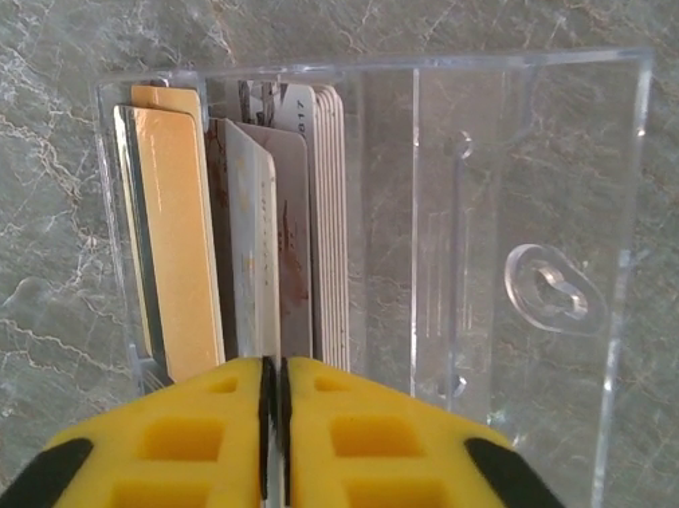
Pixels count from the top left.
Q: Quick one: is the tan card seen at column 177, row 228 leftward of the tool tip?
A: Yes.
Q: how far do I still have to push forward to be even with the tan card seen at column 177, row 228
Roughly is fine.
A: 2 in.
